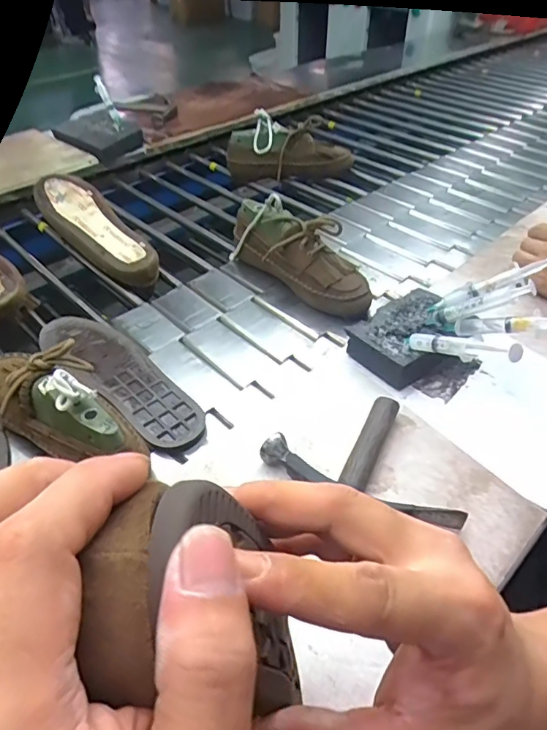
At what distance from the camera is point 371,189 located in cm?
101.5

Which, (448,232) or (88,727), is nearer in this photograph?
(88,727)

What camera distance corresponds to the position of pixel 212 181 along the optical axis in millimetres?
1029

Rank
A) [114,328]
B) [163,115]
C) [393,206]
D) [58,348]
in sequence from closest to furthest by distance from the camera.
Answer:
[58,348], [114,328], [393,206], [163,115]

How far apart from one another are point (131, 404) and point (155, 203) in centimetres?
53.0

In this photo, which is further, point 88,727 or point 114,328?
point 114,328

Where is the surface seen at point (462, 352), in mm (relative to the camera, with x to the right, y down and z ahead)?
(169, -11, 450)

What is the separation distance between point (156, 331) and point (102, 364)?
8.9 cm

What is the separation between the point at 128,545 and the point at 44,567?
0.02 m

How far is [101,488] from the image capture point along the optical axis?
5.33 inches

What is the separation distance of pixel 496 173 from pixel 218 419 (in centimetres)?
84.7

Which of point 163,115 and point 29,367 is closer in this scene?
point 29,367

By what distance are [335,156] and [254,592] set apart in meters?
0.97

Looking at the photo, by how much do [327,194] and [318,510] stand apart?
88.7cm

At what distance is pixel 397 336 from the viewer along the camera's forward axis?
0.53 meters

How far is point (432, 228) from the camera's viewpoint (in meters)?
0.89

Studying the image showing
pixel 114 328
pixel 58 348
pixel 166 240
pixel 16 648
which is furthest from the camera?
pixel 166 240

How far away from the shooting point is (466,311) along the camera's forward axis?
1.672 ft

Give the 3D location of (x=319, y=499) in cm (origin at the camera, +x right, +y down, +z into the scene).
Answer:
(1.8, 5.3, 19.8)

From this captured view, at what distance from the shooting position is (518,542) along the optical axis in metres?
0.40

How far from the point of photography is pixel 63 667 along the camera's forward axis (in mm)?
110

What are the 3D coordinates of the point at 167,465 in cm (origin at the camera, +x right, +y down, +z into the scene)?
(-11.0, 10.4, 52.1)

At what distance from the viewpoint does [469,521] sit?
41.1 cm
